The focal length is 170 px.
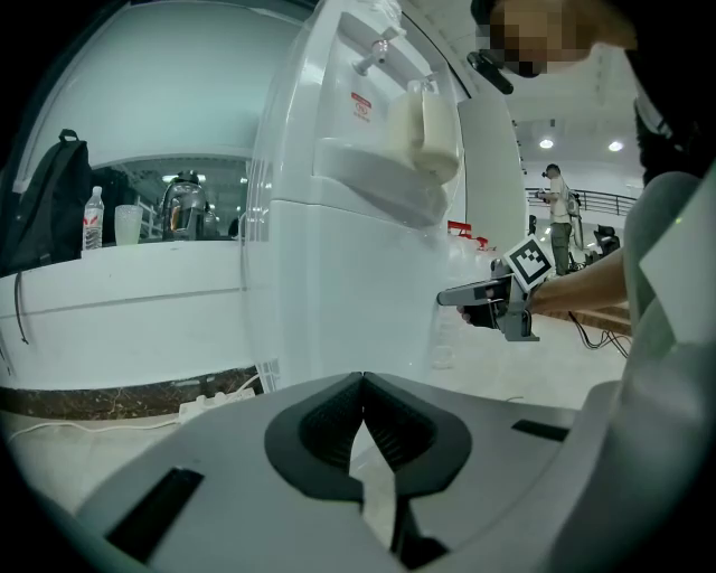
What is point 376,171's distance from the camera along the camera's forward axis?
0.446 feet

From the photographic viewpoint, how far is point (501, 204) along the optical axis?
894mm

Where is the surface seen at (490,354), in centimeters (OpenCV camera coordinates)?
(56.1, 28.2, 59.7)

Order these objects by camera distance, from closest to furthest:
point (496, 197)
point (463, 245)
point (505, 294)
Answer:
point (505, 294)
point (463, 245)
point (496, 197)

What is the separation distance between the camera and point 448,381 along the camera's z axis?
46.8 centimetres

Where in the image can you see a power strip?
[216, 402]

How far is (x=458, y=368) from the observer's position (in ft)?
1.711

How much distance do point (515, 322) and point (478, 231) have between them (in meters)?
1.155

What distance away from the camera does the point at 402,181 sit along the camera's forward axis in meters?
0.153

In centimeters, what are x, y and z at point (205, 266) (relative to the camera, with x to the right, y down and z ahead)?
(-31.2, -4.4, 27.1)

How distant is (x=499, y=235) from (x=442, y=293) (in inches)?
44.31

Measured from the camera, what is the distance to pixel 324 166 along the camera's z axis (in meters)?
0.122

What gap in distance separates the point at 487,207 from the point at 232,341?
1.533m

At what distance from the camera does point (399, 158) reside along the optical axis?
5.17 inches

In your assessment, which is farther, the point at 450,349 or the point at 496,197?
the point at 496,197

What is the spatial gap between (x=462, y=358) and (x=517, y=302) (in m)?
0.472

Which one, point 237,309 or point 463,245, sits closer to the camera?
point 237,309

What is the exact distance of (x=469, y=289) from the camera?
24.2 centimetres
